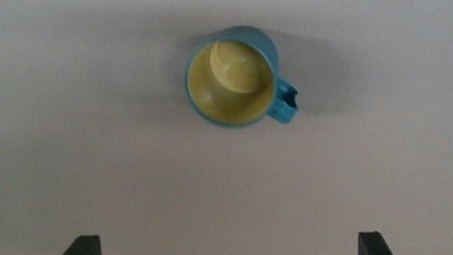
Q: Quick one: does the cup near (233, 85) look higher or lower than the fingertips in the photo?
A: The cup near (233, 85) is higher in the photo.
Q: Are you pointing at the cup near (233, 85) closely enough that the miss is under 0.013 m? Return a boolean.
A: false
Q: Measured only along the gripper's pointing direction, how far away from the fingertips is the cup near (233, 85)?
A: Around 32.1 cm to go.
